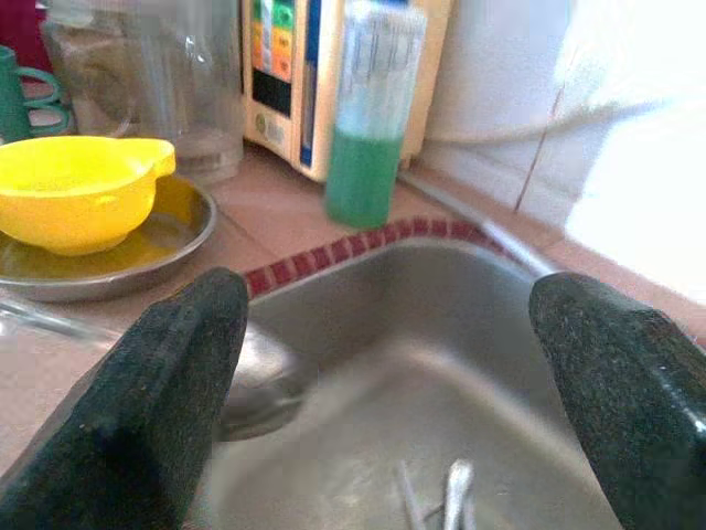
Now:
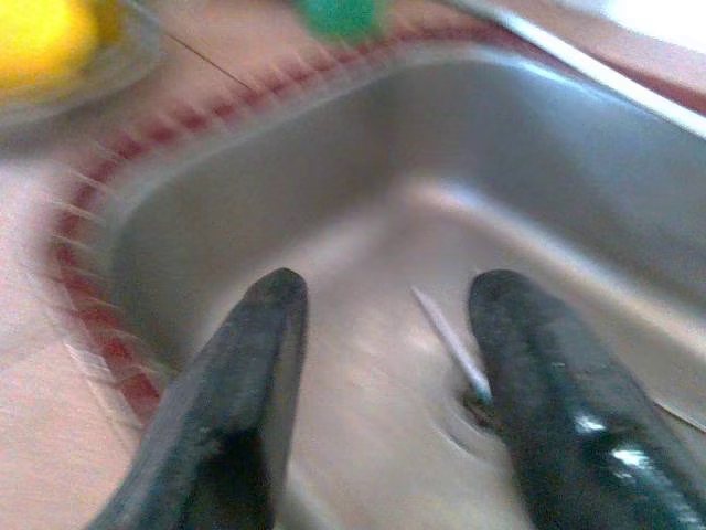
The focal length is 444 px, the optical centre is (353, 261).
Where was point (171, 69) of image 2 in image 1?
[220, 240]
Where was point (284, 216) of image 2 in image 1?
[290, 366]
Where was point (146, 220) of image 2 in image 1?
hidden
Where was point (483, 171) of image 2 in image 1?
[462, 339]
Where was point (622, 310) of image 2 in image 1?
[583, 481]
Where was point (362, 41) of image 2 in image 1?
[372, 230]
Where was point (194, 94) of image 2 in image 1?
[238, 265]
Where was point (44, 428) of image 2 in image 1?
out of view
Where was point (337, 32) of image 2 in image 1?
[353, 222]
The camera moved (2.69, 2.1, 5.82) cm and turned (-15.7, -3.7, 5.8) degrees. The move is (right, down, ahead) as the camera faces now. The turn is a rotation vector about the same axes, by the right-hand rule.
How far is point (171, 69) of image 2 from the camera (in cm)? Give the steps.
Same point in image 1: (220, 240)
Lens distortion: small
Without the rotation = (220, 240) rotated by (15.7, 3.7, -5.8) degrees = (237, 128)
Shift in x = 237 - 171 = 66 px
Pixels from centre = 237 - 353 = -116 px
Depth = (focal length * move right - pixels from centre * move ahead) / shift = (444 * 2.69 - (-116) * 5.82) / 66 = (1194.36 - (-675.12)) / 66 = 1869.48 / 66 = 28.3 cm
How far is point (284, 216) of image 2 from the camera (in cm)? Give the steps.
Same point in image 1: (290, 366)
Lens distortion: small
Without the rotation = (290, 366) rotated by (15.7, 3.7, -5.8) degrees = (325, 246)
Shift in x = 325 - 284 = 41 px
Pixels from centre = 325 - 353 = -28 px
Depth = (focal length * move right - pixels from centre * move ahead) / shift = (444 * 2.69 - (-28) * 5.82) / 41 = (1194.36 - (-162.96)) / 41 = 1357.32 / 41 = 33.1 cm
